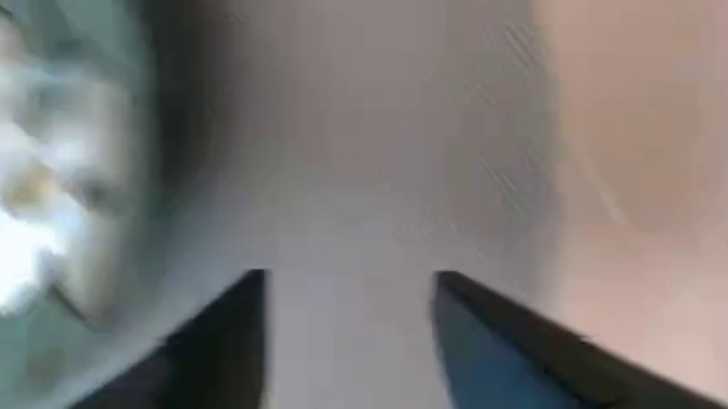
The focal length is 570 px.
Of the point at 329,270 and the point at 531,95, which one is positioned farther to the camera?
the point at 329,270

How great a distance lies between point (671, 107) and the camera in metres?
0.112

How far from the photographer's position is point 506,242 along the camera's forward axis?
12.7cm

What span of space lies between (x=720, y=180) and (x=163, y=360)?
10.5 centimetres

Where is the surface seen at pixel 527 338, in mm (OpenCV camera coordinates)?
(22, 18, 79)

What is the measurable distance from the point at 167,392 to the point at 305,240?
0.081 metres

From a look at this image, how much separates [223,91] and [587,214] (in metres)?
0.084

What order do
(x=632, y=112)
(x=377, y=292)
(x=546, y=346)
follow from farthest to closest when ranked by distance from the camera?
(x=377, y=292)
(x=632, y=112)
(x=546, y=346)

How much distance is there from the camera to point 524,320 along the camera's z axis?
8.4 centimetres

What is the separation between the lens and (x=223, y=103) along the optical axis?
0.433ft

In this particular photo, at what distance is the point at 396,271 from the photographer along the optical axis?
13.6cm

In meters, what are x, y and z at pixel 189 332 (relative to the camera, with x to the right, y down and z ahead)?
(-0.023, 0.017, 0.074)

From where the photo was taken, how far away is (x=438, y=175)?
4.97 inches

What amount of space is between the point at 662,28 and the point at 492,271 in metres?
0.058

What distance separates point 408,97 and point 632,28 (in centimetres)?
4.3

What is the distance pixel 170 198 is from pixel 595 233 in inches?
3.97

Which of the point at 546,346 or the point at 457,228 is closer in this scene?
the point at 546,346

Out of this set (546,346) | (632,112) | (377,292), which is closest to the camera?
(546,346)

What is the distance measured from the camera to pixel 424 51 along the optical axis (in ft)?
0.389

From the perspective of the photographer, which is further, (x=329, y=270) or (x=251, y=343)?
(x=329, y=270)

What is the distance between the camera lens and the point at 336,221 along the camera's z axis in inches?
5.32

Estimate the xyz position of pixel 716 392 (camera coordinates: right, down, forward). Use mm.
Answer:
(74, 40, 127)

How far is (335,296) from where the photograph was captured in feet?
0.465
